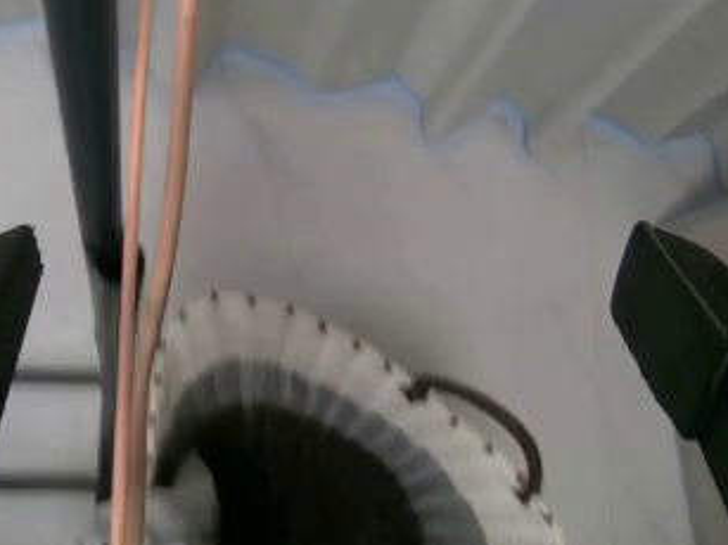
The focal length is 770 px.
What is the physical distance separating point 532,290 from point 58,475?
0.799m

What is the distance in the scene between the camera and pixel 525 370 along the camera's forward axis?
4.153 ft

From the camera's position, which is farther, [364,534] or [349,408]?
[364,534]

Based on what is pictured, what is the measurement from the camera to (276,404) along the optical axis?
94.1 cm

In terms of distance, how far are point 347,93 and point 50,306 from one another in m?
0.612

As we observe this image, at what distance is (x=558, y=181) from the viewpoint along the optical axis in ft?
4.609

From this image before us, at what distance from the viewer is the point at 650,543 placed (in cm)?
123.6

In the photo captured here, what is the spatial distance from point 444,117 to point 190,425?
68.2cm

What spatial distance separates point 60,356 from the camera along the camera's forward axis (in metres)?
1.047

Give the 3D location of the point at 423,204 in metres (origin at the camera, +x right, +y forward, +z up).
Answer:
(0.093, 1.305, 0.114)

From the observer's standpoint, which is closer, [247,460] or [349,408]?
[349,408]

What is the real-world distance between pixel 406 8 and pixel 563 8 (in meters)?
0.217

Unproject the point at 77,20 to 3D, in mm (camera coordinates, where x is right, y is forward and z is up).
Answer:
(-80, 204, 71)

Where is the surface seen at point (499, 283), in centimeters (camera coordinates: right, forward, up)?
(21.6, 130.3, -1.7)

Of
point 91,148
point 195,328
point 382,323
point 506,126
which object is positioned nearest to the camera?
point 91,148

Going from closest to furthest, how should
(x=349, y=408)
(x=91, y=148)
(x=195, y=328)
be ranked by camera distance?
(x=91, y=148)
(x=195, y=328)
(x=349, y=408)

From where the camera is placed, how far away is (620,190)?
144.1 cm

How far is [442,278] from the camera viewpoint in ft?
4.176

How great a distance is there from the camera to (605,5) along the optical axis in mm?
1079

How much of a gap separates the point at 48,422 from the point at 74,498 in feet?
0.360

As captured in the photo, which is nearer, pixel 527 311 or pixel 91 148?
pixel 91 148

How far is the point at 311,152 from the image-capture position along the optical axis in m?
1.272

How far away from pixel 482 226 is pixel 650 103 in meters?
0.354
